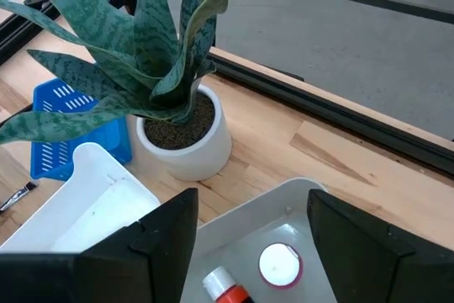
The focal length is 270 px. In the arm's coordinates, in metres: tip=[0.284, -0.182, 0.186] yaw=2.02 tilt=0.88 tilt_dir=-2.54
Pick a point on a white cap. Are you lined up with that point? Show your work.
White cap: pixel (279, 257)
Spot straight below the gripper: (268, 245)
Gap right in the picture: about 0.007 m
Gap up in the picture: about -0.008 m
Picture right, in the arm's axes = (cos(yaw), sin(yaw)) = (cos(2.02), sin(2.02)) = (-0.434, 0.901)
Picture up, in the arm's axes = (-sin(yaw), cos(yaw)) = (-0.901, -0.434)
Move = gap right * picture right + gap up * picture up = 0.007 * (-0.434, 0.901) + (-0.008) * (-0.901, -0.434) = (0.004, 0.010) m
Target = tip + move = (0.284, -0.182) + (0.004, 0.010) = (0.288, -0.172) m
Distance to move = sqrt(0.004^2 + 0.010^2) = 0.011 m
Lined up (within 0.02 m)? 0.011 < 0.02, so yes
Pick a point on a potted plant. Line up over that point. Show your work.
Potted plant: pixel (150, 67)
Spot straight below the gripper: (268, 245)
Gap right in the picture: about -0.086 m
Gap up in the picture: about 0.137 m
Picture right, in the arm's axes = (cos(yaw), sin(yaw)) = (cos(2.02), sin(2.02)) = (-0.434, 0.901)
Picture up, in the arm's axes = (-sin(yaw), cos(yaw)) = (-0.901, -0.434)
Move = gap right * picture right + gap up * picture up = -0.086 * (-0.434, 0.901) + 0.137 * (-0.901, -0.434) = (-0.086, -0.137) m
Target = tip + move = (0.284, -0.182) + (-0.086, -0.137) = (0.198, -0.319) m
Distance to move = sqrt((-0.086)^2 + (-0.137)^2) = 0.162 m
Lined up to begin with (within 0.02 m)? 0.162 >= 0.02, so no
